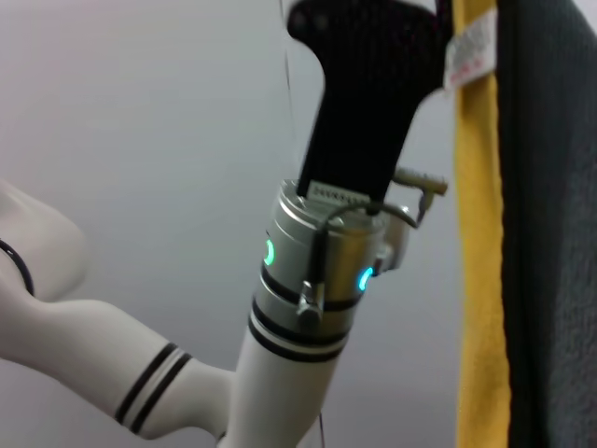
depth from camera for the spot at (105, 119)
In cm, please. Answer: Looks like 69.7 cm.
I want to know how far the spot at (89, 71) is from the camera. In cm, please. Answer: I'd estimate 70.3 cm.
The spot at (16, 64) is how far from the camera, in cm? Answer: I'd say 69.9 cm.
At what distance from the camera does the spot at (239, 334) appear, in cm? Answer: Estimated at 67.0 cm.
